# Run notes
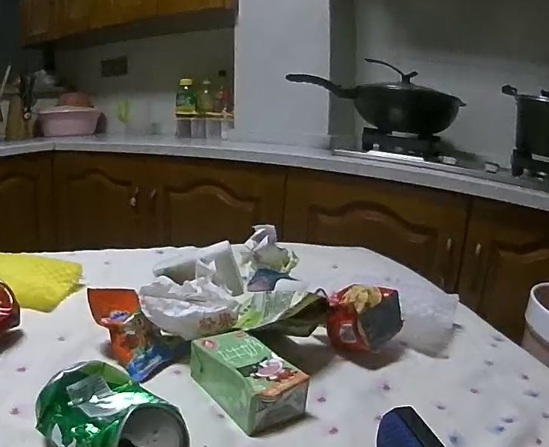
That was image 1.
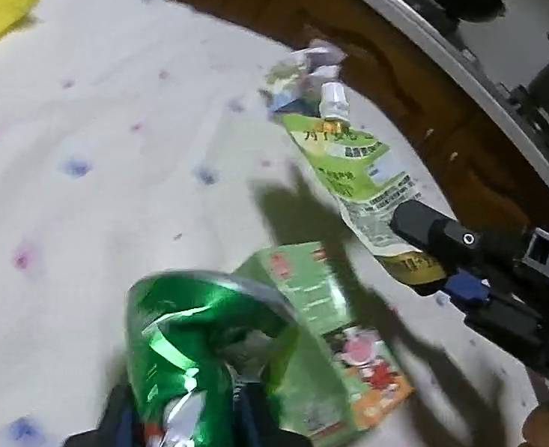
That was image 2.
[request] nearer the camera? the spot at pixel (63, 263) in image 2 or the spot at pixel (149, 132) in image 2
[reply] The spot at pixel (63, 263) in image 2 is in front.
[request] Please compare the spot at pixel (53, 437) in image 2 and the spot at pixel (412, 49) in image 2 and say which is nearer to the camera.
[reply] Looks like the spot at pixel (53, 437) in image 2.
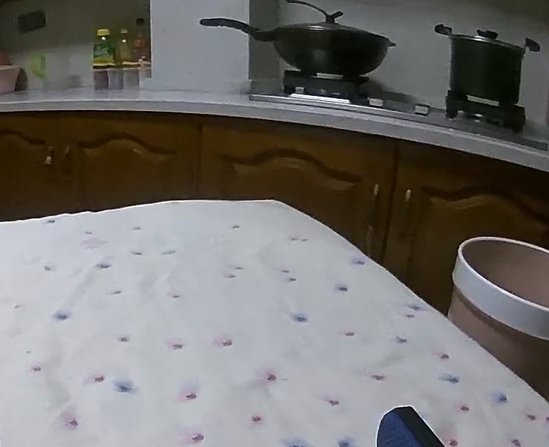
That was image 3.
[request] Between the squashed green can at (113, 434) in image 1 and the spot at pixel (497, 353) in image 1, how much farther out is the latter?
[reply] 0.202 m behind.
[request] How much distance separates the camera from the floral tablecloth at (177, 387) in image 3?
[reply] The floral tablecloth at (177, 387) in image 3 sits about 0.281 m away.
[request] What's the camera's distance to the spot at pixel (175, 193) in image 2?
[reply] That's 0.224 m.
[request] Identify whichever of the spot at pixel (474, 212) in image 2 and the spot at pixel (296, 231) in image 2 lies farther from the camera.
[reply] The spot at pixel (474, 212) in image 2, I'd say.
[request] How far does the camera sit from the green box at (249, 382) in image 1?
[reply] The camera is 0.290 m from the green box at (249, 382) in image 1.
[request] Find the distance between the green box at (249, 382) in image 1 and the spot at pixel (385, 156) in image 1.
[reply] About 1.000 m.
